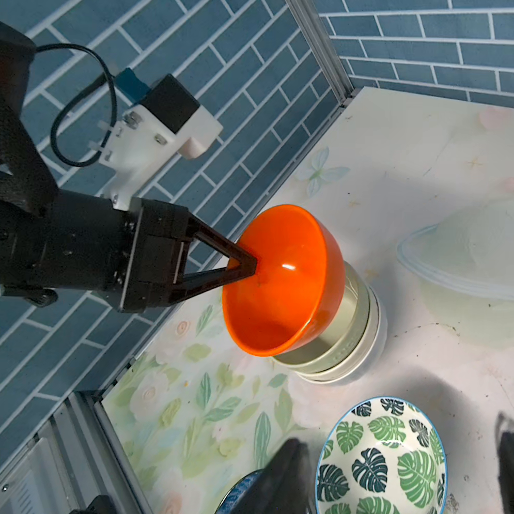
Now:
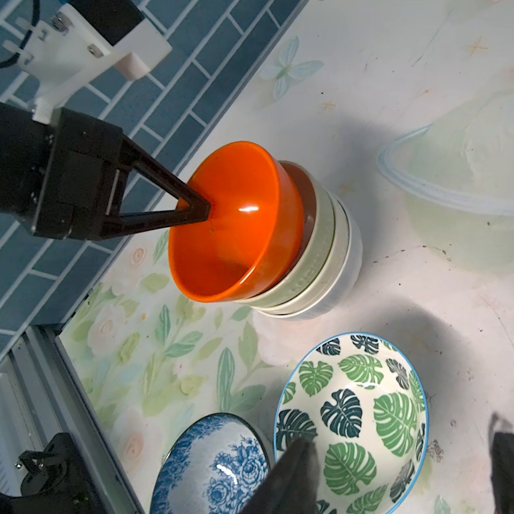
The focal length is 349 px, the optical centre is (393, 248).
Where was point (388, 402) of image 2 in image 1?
[410, 459]
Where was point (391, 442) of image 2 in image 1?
[413, 496]
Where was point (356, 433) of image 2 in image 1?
[382, 488]
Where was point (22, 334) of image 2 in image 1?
[65, 400]
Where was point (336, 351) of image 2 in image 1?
[367, 413]
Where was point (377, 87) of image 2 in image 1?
[395, 190]
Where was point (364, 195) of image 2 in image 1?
[386, 279]
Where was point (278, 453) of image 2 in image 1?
[319, 503]
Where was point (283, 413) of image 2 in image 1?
[323, 467]
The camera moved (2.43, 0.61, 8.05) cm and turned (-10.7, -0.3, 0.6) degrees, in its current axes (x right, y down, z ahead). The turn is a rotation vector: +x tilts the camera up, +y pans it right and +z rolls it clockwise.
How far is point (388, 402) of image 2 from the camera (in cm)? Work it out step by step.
In image 1: (410, 459)
Lens distortion: small, but non-square pixels can throw off triangulation
Depth by eye ≈ 29.3 cm
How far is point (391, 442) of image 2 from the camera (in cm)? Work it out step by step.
In image 1: (413, 496)
Lens distortion: small, but non-square pixels can throw off triangulation
Depth by eye ≈ 28.0 cm
